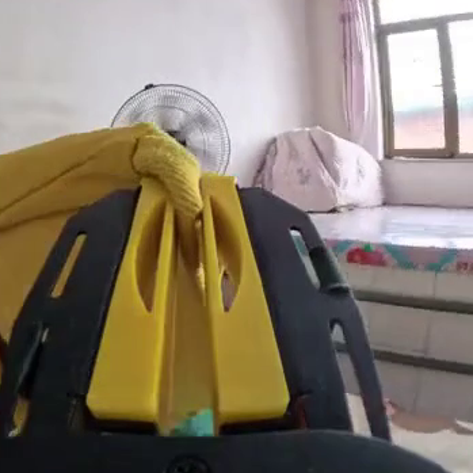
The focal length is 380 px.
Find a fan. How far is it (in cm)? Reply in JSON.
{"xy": [184, 115], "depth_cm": 207.5}
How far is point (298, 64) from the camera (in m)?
4.69
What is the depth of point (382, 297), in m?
1.85
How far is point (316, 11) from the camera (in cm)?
491.6
